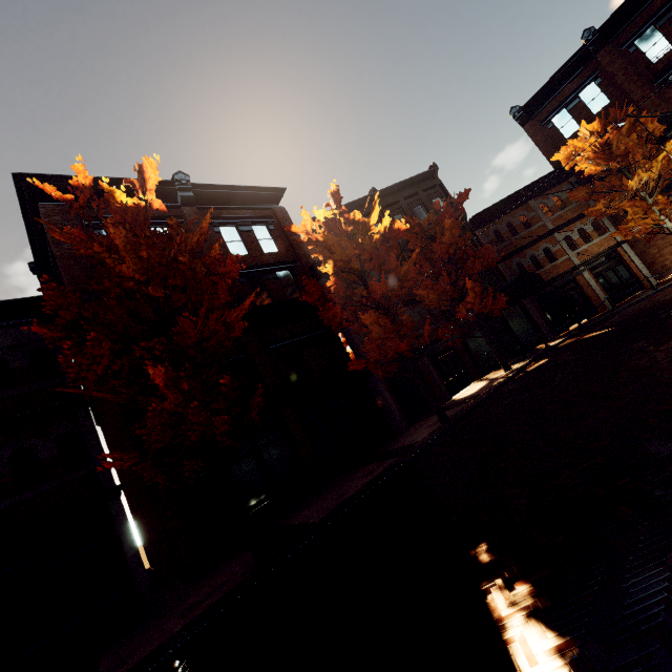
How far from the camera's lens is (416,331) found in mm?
20141

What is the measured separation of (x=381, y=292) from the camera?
1196cm

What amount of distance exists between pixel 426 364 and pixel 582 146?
15.1 metres

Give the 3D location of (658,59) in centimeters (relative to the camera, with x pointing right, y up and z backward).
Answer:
(1764, 1512, -1836)

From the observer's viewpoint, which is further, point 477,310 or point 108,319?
point 477,310

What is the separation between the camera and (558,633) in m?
2.81

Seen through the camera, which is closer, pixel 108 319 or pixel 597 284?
pixel 108 319

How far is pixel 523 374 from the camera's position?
15.5 metres

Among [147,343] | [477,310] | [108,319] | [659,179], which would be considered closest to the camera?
[108,319]

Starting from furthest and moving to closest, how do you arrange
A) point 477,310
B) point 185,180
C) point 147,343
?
1. point 477,310
2. point 185,180
3. point 147,343

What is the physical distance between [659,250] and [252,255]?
24.9m

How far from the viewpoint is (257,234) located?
17906mm

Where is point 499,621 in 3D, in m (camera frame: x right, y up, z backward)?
(1.56, -2.73, -3.22)

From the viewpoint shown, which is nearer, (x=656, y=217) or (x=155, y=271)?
(x=155, y=271)

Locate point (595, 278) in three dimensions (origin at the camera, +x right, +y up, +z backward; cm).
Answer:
(1705, 375, -2205)

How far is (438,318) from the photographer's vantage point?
21609mm

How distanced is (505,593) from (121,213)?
989cm

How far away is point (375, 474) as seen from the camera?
431 inches

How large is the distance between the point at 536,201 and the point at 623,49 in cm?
908

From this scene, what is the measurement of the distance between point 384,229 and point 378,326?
412 cm

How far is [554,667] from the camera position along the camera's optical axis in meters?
2.57

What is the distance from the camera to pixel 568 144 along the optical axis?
21.1 m

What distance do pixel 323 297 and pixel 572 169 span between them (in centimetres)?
2137
